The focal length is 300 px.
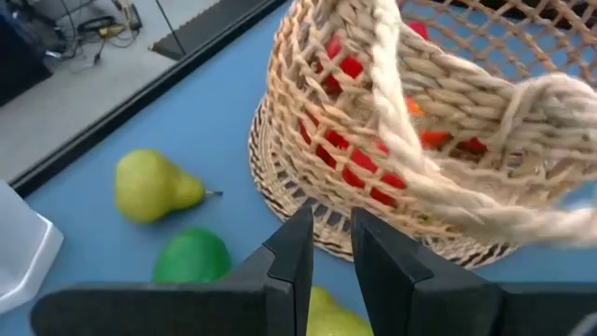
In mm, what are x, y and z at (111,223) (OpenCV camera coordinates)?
(-222, 62, 352)

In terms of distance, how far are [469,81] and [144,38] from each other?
2559 mm

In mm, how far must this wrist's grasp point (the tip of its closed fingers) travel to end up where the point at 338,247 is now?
214

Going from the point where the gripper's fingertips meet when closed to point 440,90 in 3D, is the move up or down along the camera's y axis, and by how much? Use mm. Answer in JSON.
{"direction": "up", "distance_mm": 65}

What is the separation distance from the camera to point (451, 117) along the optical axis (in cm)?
17.6

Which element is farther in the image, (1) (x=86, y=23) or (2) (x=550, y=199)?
(1) (x=86, y=23)

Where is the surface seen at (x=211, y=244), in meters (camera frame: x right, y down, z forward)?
(-0.084, 0.069, 0.282)

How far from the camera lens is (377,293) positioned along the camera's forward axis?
0.076 meters

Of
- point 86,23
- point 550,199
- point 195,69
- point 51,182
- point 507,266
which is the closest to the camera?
point 550,199

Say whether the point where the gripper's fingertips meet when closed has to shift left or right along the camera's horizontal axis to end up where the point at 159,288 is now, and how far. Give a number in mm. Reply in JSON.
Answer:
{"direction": "left", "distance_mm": 26}

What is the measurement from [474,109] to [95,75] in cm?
238.6

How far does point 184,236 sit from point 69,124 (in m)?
1.894

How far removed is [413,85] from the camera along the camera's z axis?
0.577 feet

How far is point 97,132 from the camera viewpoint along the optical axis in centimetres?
42.2

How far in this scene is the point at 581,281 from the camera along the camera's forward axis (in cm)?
28.2

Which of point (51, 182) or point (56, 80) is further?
point (56, 80)

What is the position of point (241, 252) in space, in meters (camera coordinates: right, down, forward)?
(-0.064, 0.087, 0.322)

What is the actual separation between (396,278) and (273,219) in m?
0.285

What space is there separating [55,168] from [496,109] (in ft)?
1.603

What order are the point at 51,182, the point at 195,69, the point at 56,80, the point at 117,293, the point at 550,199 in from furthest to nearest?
the point at 56,80, the point at 195,69, the point at 51,182, the point at 550,199, the point at 117,293

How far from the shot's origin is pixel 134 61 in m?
2.037

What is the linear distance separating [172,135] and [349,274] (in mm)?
306

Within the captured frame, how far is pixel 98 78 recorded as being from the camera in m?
1.939

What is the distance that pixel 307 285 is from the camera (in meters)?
0.085

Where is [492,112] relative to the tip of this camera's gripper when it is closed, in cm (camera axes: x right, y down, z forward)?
(9.8, -5.2, 5.9)

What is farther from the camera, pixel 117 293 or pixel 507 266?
pixel 507 266

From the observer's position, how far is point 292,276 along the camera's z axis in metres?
0.062
